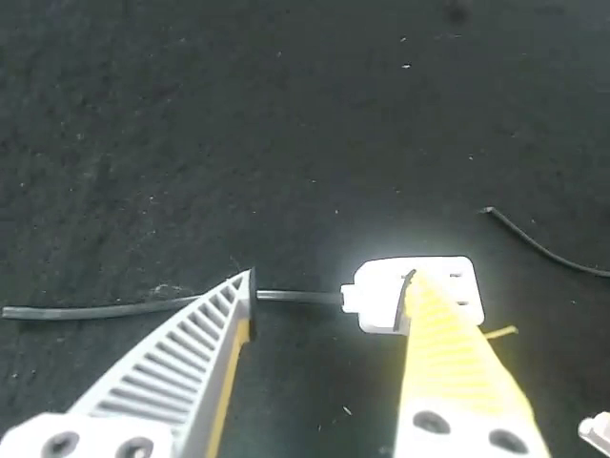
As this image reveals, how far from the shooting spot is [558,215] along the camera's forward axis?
233 millimetres

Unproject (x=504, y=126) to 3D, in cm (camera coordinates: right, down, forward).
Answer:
(12.4, -5.6, 25.5)

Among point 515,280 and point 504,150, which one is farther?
point 504,150

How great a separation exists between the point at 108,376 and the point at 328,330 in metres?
0.119

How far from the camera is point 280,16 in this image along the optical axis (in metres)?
0.269

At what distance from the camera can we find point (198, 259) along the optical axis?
19.6 centimetres

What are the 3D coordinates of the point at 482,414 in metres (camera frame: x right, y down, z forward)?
(0.034, 0.034, 0.077)

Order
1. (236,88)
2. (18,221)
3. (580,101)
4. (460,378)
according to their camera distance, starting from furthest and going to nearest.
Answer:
(580,101) → (236,88) → (18,221) → (460,378)

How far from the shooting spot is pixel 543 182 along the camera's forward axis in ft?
0.792

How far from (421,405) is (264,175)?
157 mm

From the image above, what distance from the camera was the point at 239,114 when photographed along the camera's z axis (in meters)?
0.233

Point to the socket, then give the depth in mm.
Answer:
[381, 291], 183 mm

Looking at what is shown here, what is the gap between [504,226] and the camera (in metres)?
0.226

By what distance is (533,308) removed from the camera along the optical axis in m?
0.208

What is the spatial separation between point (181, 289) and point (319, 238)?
6.8cm

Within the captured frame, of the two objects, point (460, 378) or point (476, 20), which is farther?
point (476, 20)

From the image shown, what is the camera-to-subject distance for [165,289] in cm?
18.8

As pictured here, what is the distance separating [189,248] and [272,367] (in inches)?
2.53
